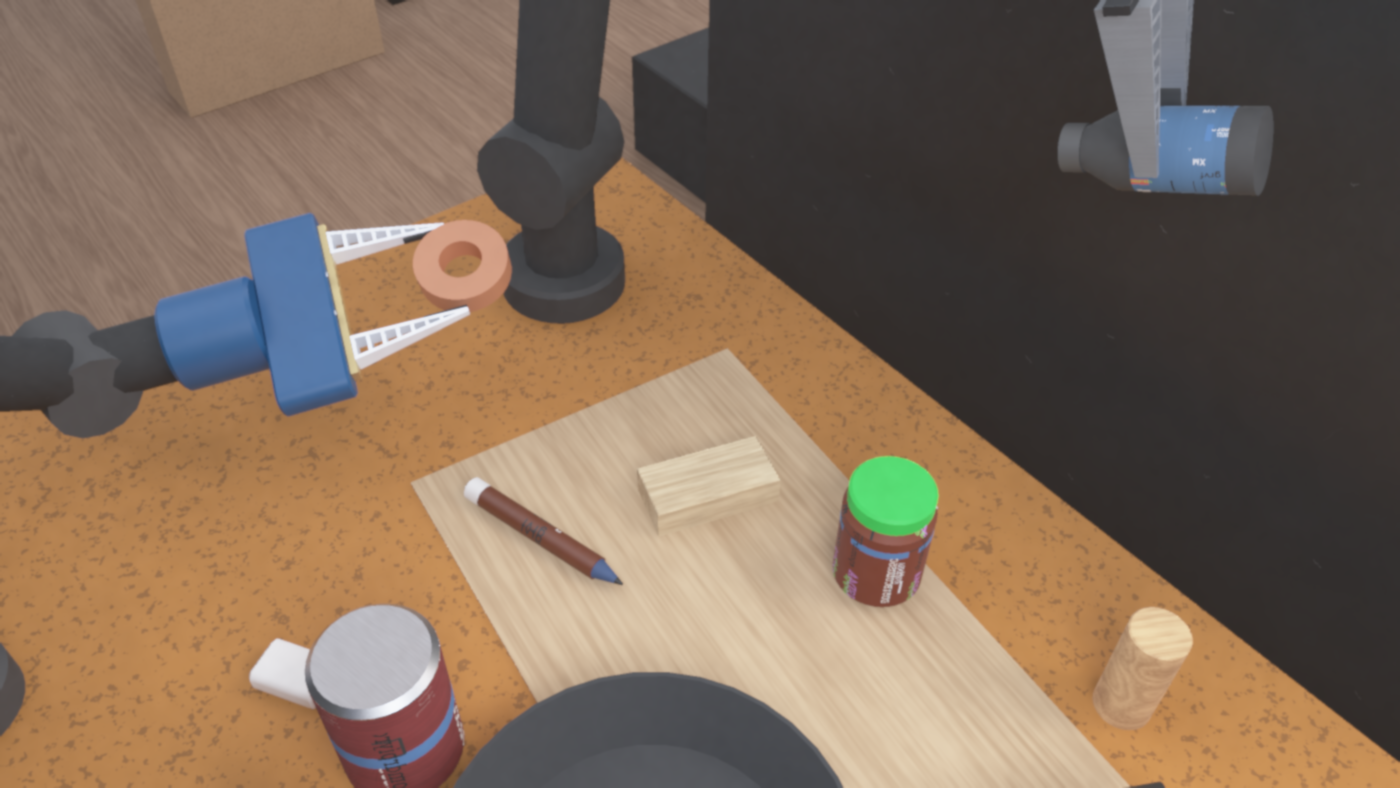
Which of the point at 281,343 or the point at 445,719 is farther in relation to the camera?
the point at 281,343

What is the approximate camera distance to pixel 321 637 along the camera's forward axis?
646 millimetres

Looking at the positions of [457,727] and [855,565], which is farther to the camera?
[855,565]

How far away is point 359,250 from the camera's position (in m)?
0.860

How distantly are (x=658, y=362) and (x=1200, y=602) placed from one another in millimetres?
517

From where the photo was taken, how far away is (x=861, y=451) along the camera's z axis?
89.5 centimetres

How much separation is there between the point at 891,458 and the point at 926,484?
0.030 m

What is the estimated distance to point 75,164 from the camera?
236.5 cm

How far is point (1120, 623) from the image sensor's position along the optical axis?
2.584 feet

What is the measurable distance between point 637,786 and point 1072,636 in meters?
0.312

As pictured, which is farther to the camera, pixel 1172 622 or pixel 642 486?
pixel 642 486

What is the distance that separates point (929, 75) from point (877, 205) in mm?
161

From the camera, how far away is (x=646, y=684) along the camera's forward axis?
70.2 cm

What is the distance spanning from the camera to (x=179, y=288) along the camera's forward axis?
2097mm

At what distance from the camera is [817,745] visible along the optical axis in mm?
719

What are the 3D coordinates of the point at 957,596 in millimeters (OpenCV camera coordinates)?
(180, 141, 801)

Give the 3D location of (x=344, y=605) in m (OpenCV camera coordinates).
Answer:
(-0.245, 0.146, 0.790)

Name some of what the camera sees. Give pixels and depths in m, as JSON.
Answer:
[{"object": "jar", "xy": [885, 531], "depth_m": 0.729}, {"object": "bottle", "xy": [1184, 150], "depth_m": 0.657}]
